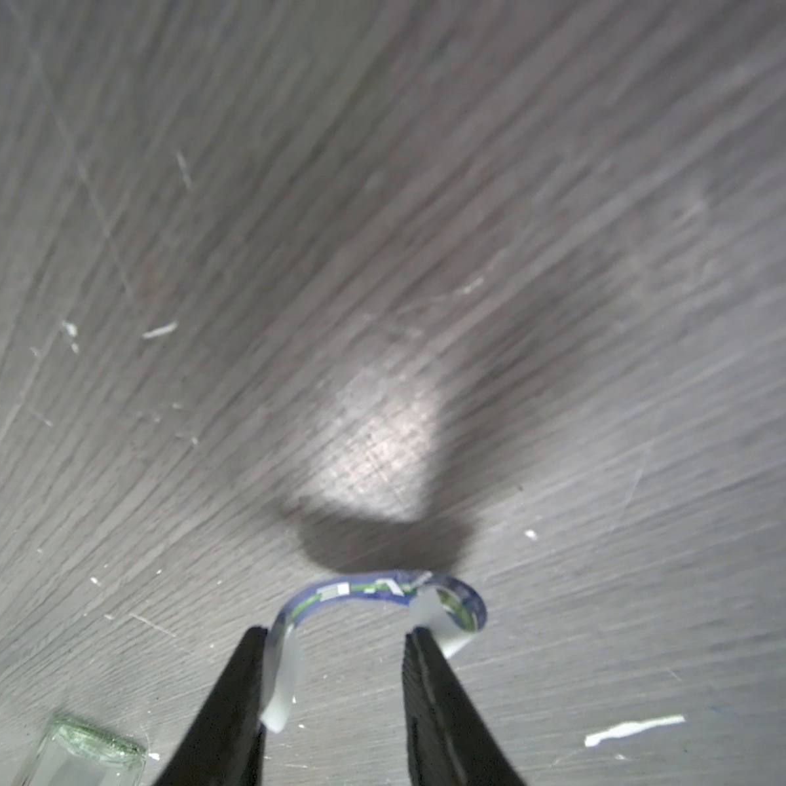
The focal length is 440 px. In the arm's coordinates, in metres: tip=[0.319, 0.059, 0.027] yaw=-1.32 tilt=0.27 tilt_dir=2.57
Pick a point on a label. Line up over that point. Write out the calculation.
Label: pixel (371, 588)
Where the gripper would land: (361, 592)
Offset right in the picture ≈ 0.002 m
Offset up in the picture ≈ 0.001 m
Picture right, in the arm's axes = (cos(yaw), sin(yaw)) = (cos(-1.32), sin(-1.32)) = (0.248, -0.969)
Picture up, in the arm's axes = (-sin(yaw), cos(yaw)) = (0.969, 0.248)
Move = offset right × picture right + offset up × picture up = 0.002 × (0.248, -0.969) + 0.001 × (0.969, 0.248) = (0.001, -0.002) m
New position = tip + move = (0.319, 0.059) + (0.001, -0.002) = (0.320, 0.057) m
Length of the move = √(0.001² + (-0.002)²) = 0.002 m
Lined up before moving (within 0.02 m)? 0.002 < 0.02, so yes
